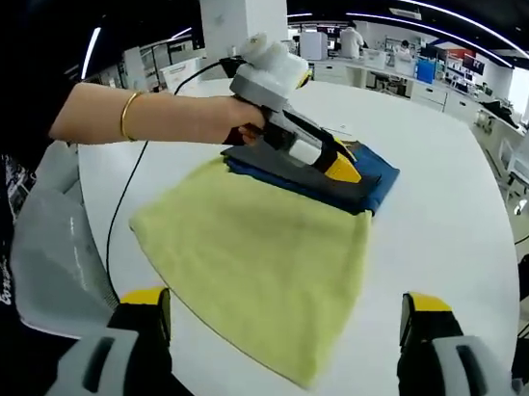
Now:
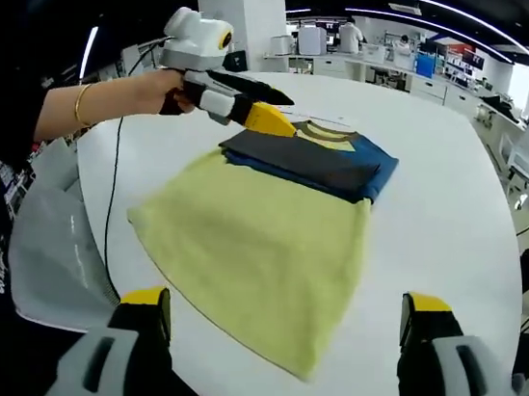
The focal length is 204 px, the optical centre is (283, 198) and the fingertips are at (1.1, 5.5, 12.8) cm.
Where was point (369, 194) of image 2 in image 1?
[370, 206]
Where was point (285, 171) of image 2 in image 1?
[287, 181]
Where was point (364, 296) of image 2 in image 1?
[365, 306]
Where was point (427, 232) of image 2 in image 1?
[427, 242]
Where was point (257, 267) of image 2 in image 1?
[258, 276]
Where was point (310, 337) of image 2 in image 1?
[311, 347]
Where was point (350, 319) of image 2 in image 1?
[351, 328]
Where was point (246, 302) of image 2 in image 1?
[246, 310]
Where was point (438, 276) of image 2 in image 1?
[438, 283]
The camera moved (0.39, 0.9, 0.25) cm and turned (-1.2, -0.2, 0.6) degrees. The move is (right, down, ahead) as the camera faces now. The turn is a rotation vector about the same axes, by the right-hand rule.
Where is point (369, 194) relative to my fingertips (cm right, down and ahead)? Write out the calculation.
In image 1: (370, 206)
Lens distortion: small
Corrected for the turn = (370, 206) rotated by (1.2, 0.2, -0.6) degrees = (371, 201)
Parallax in y = 201 - 194 = 7 px, too small to triangulate
Estimated depth: about 26.9 cm
Right of the camera: about 12.2 cm
Down from the camera: about -0.6 cm
Offset = (right, down, depth) - fingertips = (12.2, -0.6, 26.9) - (1.1, 5.5, 12.8) = (11.1, -6.1, 14.1) cm
Would the fingertips close on that exact spot? no
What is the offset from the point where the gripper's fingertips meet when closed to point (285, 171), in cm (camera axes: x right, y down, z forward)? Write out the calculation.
In image 1: (287, 181)
Lens distortion: small
Corrected for the turn = (287, 181) rotated by (1.2, 0.2, -0.6) degrees = (288, 177)
Parallax in y = 177 - 171 = 6 px, too small to triangulate
Estimated depth: about 33.7 cm
Right of the camera = (x - centre x) * depth / focal length = (285 - 283) * 33.7 / 204 = 0.3 cm
Down from the camera = (y - centre y) * depth / focal length = (171 - 198) * 33.7 / 204 = -4.5 cm
Offset = (right, down, depth) - fingertips = (0.3, -4.5, 33.7) - (1.1, 5.5, 12.8) = (-0.8, -10.0, 20.9) cm
Would the fingertips close on that exact spot? no
